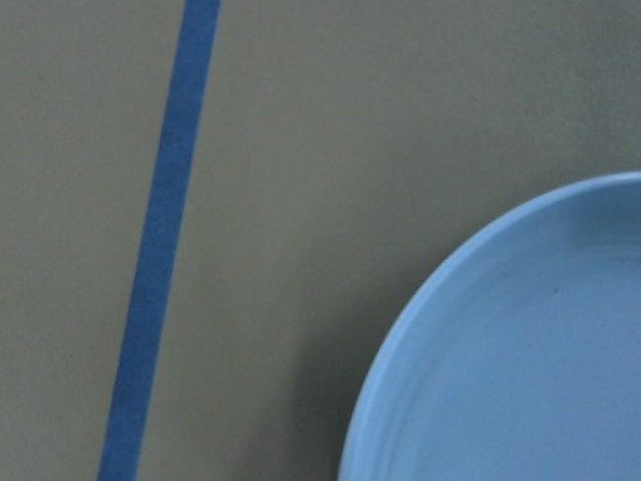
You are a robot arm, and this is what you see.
Tell me how far into the scene pixel 351,215 sits, measured from the camera. (in mm)
Answer: 175 millimetres
Give the depth of the light blue plate at pixel 549,355 relative to the camera. (in mm)
Answer: 179 millimetres
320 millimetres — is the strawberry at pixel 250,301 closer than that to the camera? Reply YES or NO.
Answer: not in the image
